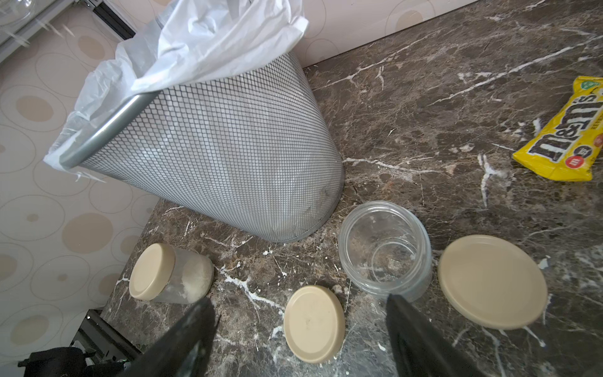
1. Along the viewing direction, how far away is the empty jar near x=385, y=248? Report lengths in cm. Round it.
Approx. 28 cm.
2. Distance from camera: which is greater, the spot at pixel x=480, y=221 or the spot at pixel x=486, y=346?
The spot at pixel x=480, y=221.
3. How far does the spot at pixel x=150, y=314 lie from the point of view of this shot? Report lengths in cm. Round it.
Approx. 46 cm.
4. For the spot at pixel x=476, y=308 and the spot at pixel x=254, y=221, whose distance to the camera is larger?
The spot at pixel x=254, y=221.
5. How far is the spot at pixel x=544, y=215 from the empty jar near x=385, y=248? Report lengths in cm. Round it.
Approx. 16 cm.
